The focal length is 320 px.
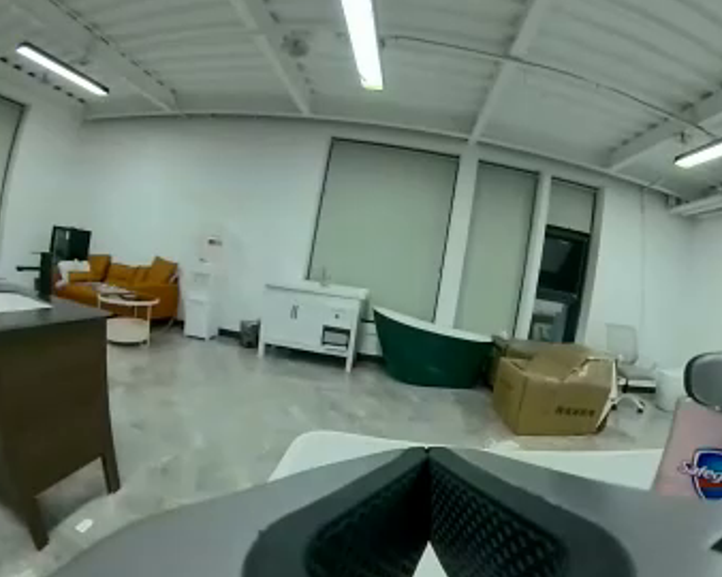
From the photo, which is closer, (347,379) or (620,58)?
(620,58)

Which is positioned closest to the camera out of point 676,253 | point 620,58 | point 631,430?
point 620,58

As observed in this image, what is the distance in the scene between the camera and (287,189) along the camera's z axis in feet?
12.398

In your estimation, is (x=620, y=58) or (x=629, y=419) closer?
(x=620, y=58)

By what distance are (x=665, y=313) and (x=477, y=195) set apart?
3.025m

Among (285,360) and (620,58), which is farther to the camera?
(285,360)

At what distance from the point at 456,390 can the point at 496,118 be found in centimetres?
291.0

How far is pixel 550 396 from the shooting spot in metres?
1.997

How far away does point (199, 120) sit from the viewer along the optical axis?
12.769ft

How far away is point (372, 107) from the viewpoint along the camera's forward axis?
3361 mm

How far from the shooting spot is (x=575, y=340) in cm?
345.6

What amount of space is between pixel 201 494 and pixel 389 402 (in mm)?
1601

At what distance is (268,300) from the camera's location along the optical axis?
10.674 ft

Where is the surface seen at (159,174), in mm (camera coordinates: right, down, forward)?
(-2698, -1491, 3962)

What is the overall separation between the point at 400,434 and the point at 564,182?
355.3cm

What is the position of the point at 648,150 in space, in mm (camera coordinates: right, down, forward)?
(2799, -1442, 2311)

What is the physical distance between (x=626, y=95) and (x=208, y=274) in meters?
4.291

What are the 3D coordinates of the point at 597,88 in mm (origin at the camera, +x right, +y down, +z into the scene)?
(1897, -1729, 2009)

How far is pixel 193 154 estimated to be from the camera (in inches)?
153.71

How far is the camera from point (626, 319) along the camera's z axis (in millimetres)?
3201

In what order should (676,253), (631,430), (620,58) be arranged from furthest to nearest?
(676,253)
(631,430)
(620,58)

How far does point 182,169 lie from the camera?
12.870 ft

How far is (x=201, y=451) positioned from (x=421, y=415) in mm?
1514
